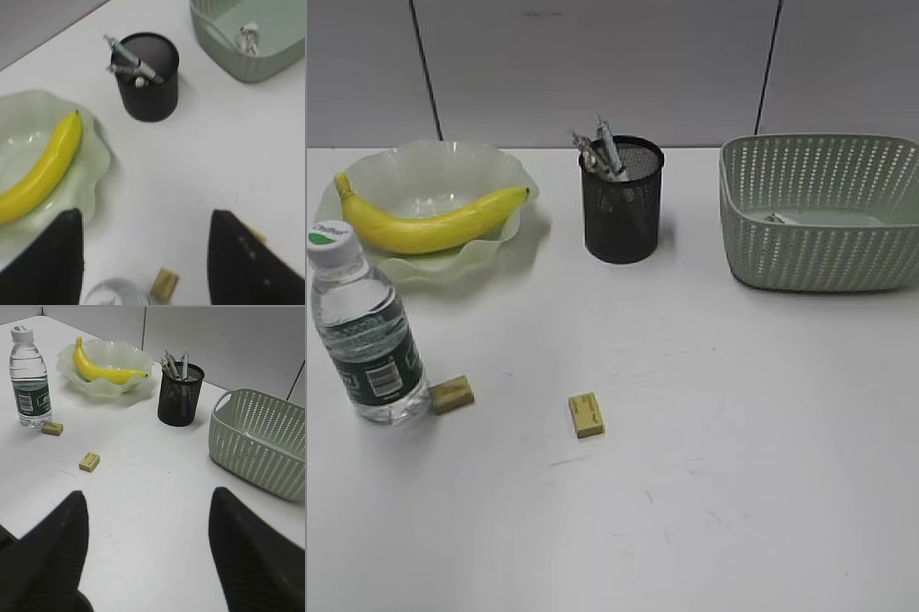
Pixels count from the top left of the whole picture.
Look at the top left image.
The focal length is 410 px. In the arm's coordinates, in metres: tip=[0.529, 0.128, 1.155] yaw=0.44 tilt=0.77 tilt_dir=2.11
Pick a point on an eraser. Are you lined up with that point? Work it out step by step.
Eraser: pixel (163, 281)
Spot straight below the gripper: (171, 289)
Gap right in the picture ≈ -0.009 m
Gap up in the picture ≈ 0.006 m
Picture right, in the arm's axes = (cos(yaw), sin(yaw)) = (cos(0.44), sin(0.44)) = (0.905, 0.426)
Picture up, in the arm's axes = (-sin(yaw), cos(yaw)) = (-0.426, 0.905)
Move = gap right × picture right + gap up × picture up = -0.009 × (0.905, 0.426) + 0.006 × (-0.426, 0.905) = (-0.011, 0.002) m
Goal = tip + move = (0.529, 0.128) + (-0.011, 0.002) = (0.518, 0.130) m
Distance to move = √((-0.011)² + 0.002²) = 0.011 m
Lined up (within 0.02 m)? 0.011 < 0.02, so yes
